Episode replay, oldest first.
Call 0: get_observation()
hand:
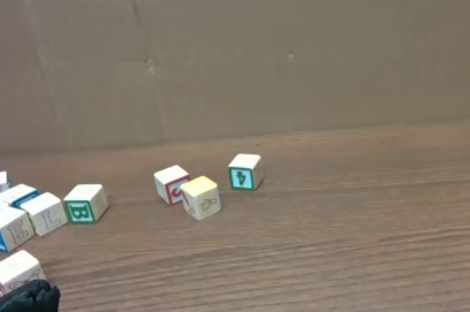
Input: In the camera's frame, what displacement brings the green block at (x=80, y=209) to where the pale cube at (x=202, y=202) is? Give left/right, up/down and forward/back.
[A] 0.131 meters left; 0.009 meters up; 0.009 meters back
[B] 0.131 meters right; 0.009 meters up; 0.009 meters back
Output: B
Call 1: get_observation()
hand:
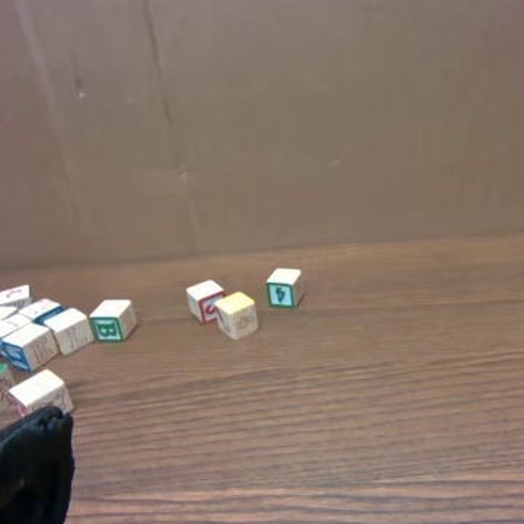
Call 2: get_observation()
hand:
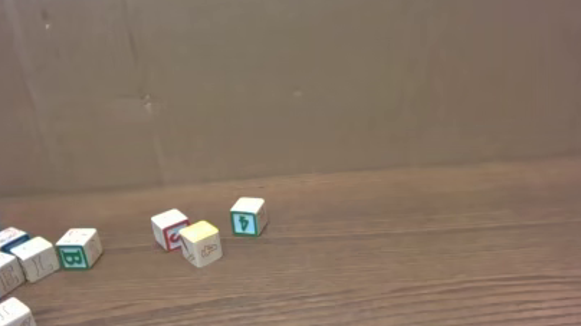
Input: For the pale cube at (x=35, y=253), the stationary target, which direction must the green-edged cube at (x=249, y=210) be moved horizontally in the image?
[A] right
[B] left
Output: B
